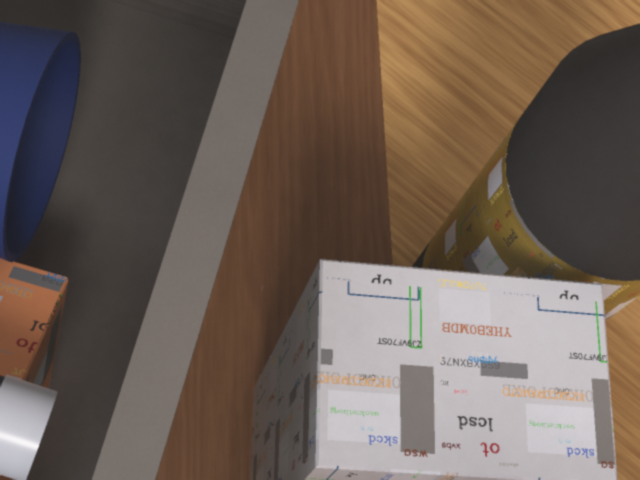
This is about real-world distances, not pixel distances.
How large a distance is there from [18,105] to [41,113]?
0.081 metres

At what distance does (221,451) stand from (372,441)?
0.541ft

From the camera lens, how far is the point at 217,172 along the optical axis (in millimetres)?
302

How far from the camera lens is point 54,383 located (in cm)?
49.1

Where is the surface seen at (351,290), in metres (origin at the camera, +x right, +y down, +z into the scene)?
(0.010, 0.016, 0.362)

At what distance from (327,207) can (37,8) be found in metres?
0.169

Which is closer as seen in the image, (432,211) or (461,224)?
(461,224)

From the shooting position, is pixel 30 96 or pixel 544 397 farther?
pixel 30 96

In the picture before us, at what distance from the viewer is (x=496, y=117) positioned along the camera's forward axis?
1.919 ft

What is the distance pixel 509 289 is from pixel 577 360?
0.031 meters

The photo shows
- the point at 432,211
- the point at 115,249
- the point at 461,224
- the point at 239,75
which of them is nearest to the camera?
the point at 239,75

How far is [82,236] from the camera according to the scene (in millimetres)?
518

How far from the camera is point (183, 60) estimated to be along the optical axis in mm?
560

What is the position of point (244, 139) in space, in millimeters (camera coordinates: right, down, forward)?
(-20, -27, 307)

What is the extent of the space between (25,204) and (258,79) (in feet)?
0.615

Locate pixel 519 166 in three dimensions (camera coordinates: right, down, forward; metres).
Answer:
(0.067, -0.025, 0.387)

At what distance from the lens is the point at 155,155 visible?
1.768ft

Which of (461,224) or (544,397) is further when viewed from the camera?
(461,224)

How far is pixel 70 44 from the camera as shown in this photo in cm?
44.3

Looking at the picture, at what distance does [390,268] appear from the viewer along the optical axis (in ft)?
1.204

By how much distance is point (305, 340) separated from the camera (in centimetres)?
37.9

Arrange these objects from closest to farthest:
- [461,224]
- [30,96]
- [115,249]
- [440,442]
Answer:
[440,442] < [30,96] < [461,224] < [115,249]

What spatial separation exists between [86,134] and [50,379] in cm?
12.2
